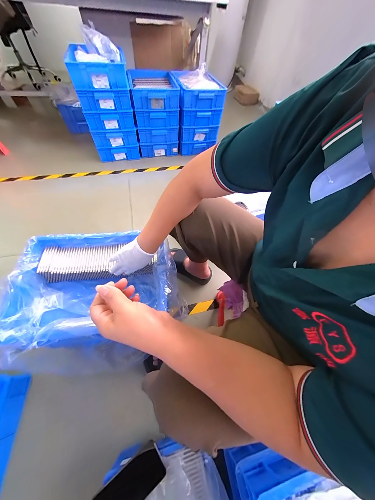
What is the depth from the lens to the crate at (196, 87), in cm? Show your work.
Opposite edges: (172, 71), (223, 108)
Real size parallel to the image plane ~ 45.9 cm
Apparent size = sqrt((223 - 172)**2 + (108 - 71)**2) = 63 px
Focal length ~ 170 px
Depth = focal length * real size / apparent size = 170 * 45.9 / 63 = 123.9 cm
